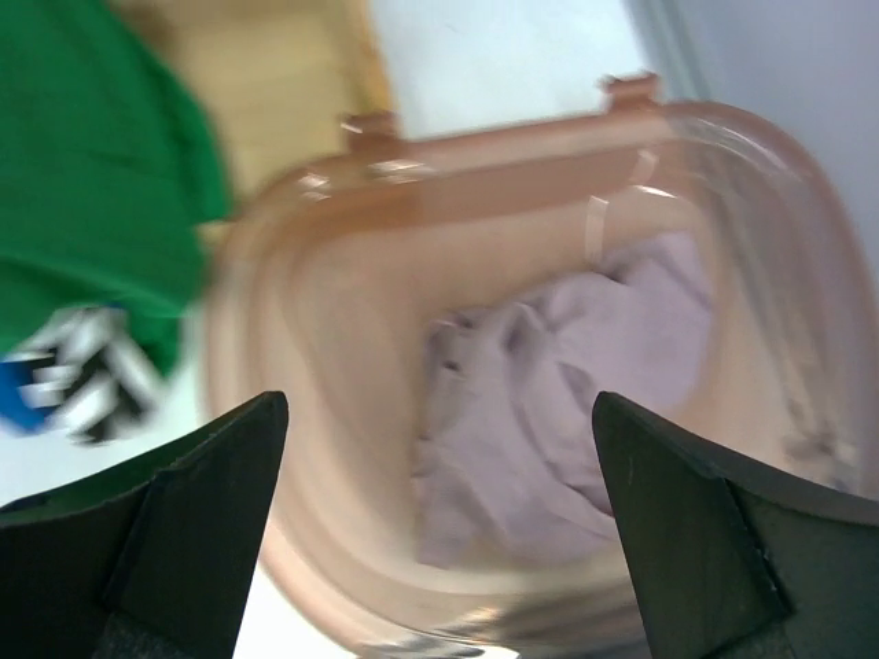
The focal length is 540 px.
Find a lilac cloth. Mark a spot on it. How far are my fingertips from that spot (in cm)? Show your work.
Where the fingertips would meet: pixel (438, 405), depth ≈ 14.9 cm
Lilac cloth: pixel (508, 470), depth ≈ 37.2 cm
Ahead = object depth - fingertip depth = 37.2 - 14.9 = 22.3 cm
Right of the fingertips ≈ 4.6 cm
Down from the fingertips ≈ 7.4 cm
Total distance = √(ahead² + right² + down²) = √(22.3² + 4.6² + 7.4²) = 23.9 cm
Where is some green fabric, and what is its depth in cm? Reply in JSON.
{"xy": [111, 172], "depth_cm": 30.7}
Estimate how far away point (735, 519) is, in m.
0.078
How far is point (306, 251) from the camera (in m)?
0.418
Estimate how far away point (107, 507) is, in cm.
7.3
